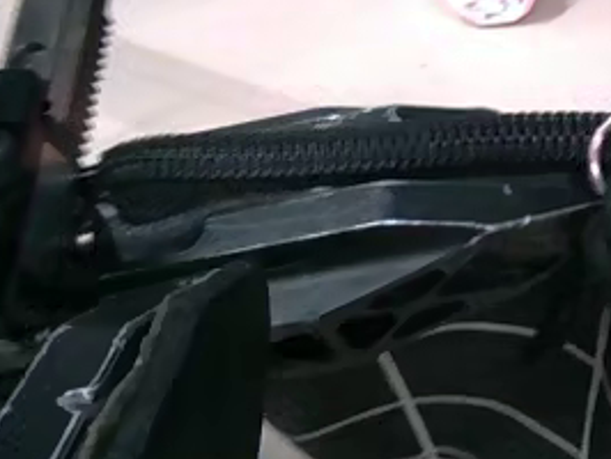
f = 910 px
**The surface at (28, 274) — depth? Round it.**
12 centimetres

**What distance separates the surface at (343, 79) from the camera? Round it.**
43 centimetres

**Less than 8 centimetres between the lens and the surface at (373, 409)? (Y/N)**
N

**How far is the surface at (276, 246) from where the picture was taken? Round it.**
12 centimetres

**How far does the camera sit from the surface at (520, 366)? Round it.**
15 centimetres

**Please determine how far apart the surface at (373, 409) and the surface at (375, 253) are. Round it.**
6 centimetres

